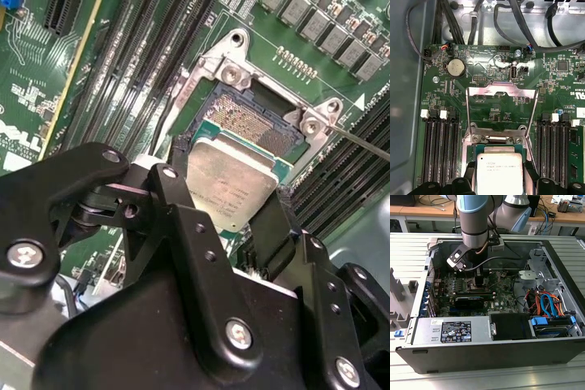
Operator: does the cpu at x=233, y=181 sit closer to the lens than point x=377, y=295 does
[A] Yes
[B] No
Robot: [B] No
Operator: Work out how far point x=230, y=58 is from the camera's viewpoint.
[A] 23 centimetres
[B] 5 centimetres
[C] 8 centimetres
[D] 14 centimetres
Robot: [D] 14 centimetres
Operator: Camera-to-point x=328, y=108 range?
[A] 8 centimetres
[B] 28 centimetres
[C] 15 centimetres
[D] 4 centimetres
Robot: [C] 15 centimetres
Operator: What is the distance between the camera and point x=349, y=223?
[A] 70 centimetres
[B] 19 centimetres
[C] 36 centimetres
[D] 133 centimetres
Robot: [B] 19 centimetres
